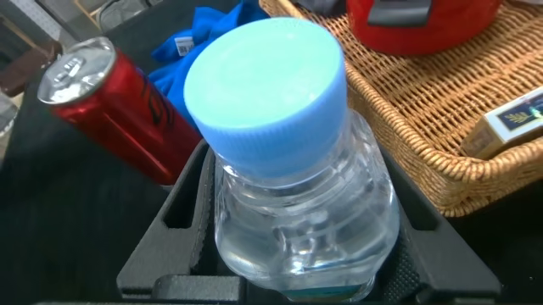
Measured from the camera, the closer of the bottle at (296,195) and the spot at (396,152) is the bottle at (296,195).
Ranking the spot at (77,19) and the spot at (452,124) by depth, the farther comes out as the spot at (77,19).
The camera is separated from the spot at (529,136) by 14.2 centimetres.
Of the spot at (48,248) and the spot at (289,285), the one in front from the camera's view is the spot at (289,285).
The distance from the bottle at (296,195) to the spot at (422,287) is 4.3 centimetres.
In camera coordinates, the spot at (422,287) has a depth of 7.5 centimetres.
